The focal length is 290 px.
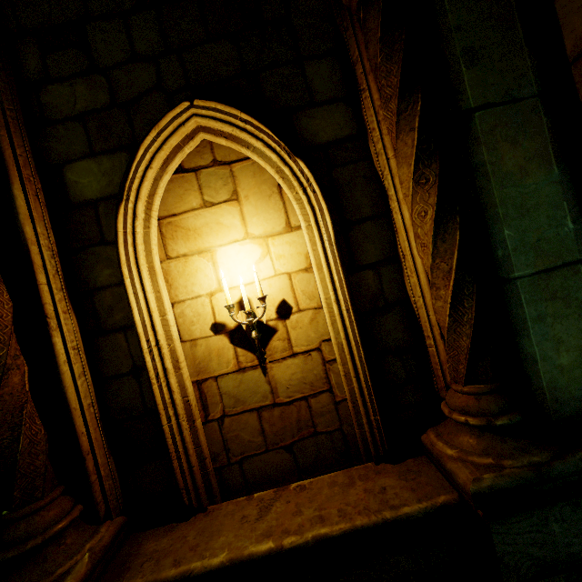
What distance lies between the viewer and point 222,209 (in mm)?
3115

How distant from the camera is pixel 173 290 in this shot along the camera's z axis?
311cm

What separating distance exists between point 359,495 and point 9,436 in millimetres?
3085

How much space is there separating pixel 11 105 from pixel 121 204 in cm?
143

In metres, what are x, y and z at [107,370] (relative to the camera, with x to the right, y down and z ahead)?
(-1.82, 0.79, 2.89)

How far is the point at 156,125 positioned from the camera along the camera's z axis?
9.30 ft

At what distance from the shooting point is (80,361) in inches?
112

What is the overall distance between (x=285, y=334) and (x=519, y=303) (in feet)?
6.87

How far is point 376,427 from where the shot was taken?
2916 mm

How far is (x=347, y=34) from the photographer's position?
2887 millimetres

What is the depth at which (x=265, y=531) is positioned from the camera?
2.46 metres

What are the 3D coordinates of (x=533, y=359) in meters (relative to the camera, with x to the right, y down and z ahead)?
(1.97, 0.56, 2.36)

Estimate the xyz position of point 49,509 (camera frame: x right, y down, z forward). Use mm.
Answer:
(-2108, 1910, 2541)

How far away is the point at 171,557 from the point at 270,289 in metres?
2.48

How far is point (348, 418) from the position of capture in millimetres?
3137

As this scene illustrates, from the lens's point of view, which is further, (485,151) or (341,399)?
(341,399)

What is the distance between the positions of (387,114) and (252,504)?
3934mm

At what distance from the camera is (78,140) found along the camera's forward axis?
2895mm

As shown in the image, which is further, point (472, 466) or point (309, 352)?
point (309, 352)

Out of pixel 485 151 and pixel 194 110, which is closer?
pixel 485 151

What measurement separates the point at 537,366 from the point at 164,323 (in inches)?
134
